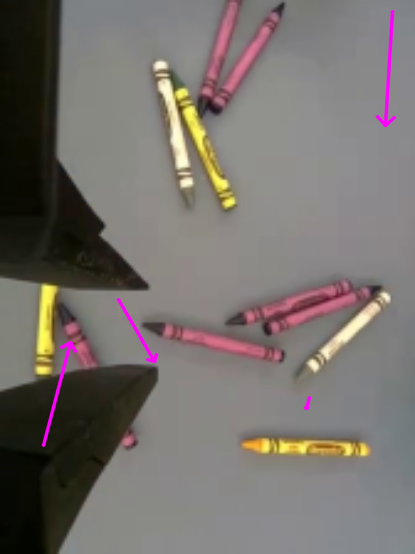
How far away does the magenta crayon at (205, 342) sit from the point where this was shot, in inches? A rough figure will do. Roughly 10 inches
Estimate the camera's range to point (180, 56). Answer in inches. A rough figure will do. Roughly 10 inches
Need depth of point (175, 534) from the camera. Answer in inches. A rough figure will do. Roughly 10 inches
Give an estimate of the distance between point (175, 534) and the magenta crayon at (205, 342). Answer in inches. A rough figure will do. Roughly 5 inches
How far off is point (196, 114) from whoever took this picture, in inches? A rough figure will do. Roughly 10 inches
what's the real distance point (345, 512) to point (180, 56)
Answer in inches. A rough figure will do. Roughly 13 inches
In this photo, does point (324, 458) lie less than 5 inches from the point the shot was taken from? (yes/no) No
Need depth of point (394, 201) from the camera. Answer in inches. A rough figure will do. Roughly 11 inches
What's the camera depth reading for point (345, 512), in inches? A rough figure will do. Roughly 11 inches
